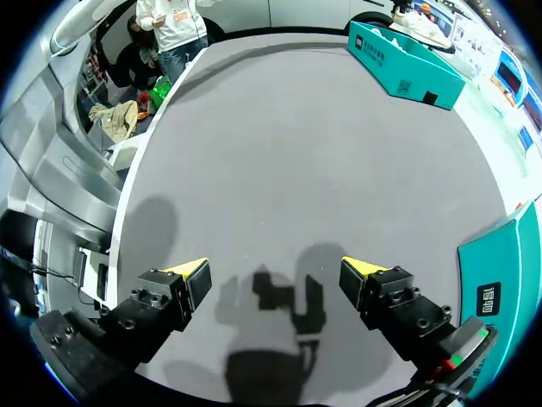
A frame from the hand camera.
[request] Where along the depth axis is point 330,83, counting from the camera in millimeters?
[reply] The camera is 373 mm from point 330,83.
[request] Estimate how far from the lens point 362,103 is. (in millimeters)
[reply] 332 mm from the camera.
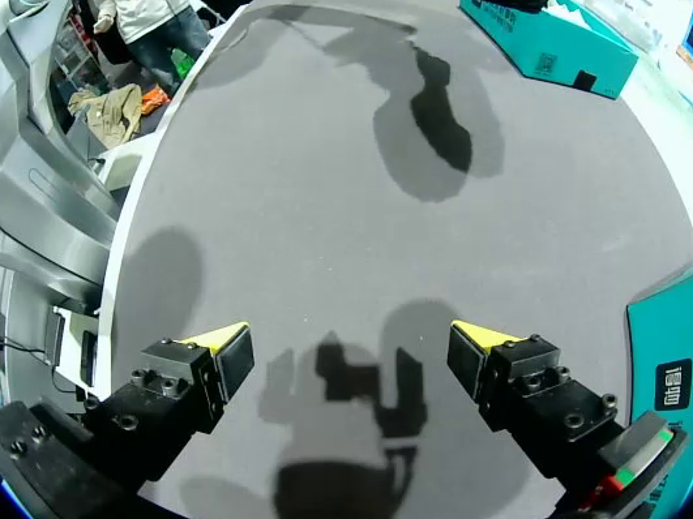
[request] Where along the depth axis is point 191,104, counting from the camera in millimeters?
[reply] The camera is 370 mm from point 191,104.
[request] Estimate how far from the lens point 540,240 is. (in millimeters)
[reply] 235 mm from the camera.
